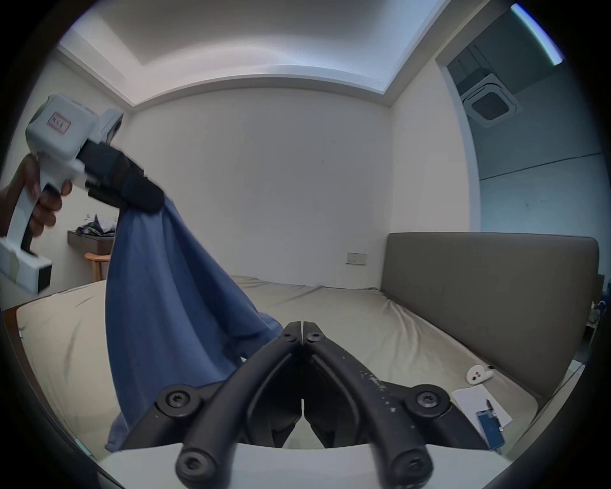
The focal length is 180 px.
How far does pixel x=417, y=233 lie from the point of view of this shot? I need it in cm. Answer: Its depth is about 102.8 centimetres.
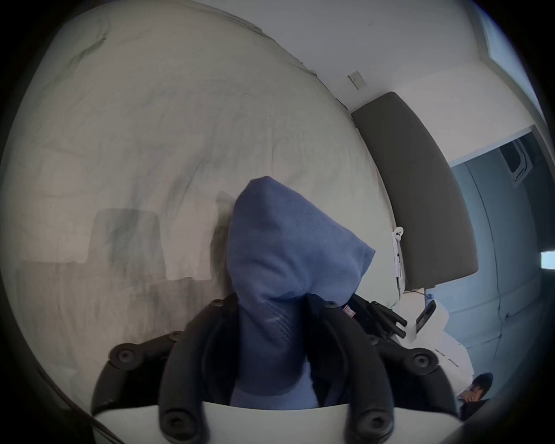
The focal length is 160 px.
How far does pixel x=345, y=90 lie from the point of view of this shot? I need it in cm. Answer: Its depth is about 101.7 centimetres.
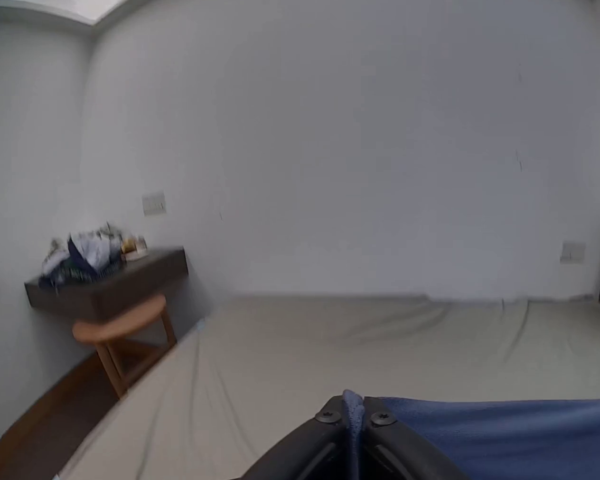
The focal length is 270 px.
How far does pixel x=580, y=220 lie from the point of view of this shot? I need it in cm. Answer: Its depth is about 82.4 centimetres.
